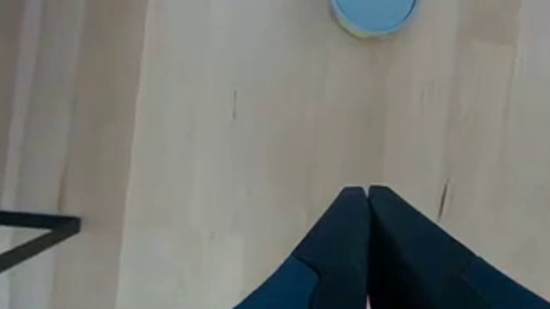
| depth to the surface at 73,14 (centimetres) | 42.1 |
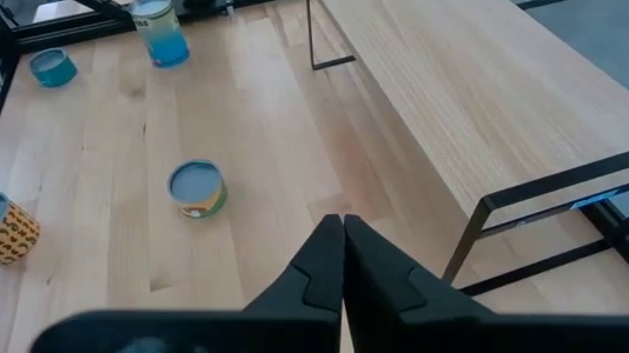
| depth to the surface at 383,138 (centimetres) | 51.6 |
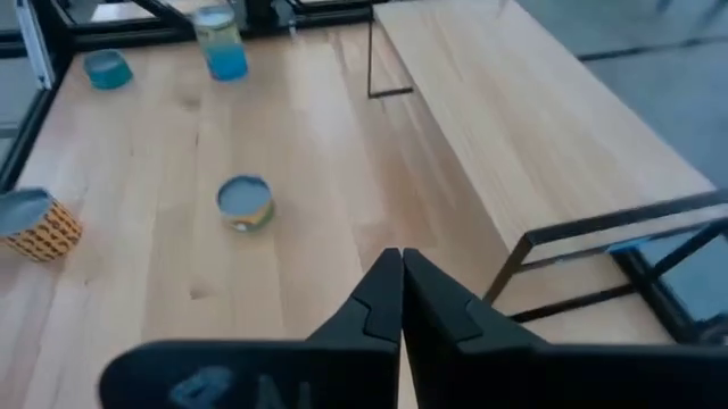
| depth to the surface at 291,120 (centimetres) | 57.1 |
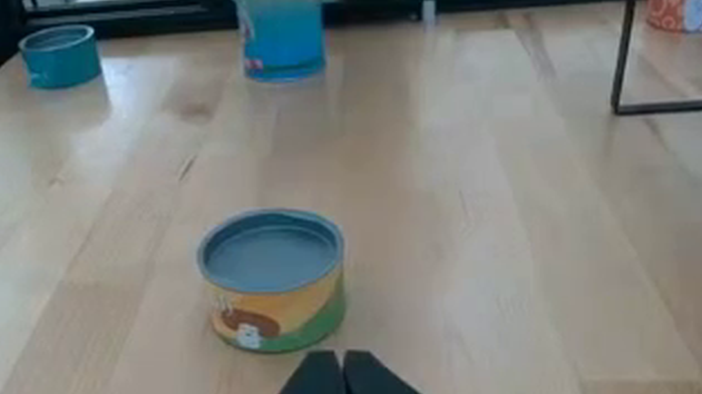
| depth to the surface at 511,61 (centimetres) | 58.6 |
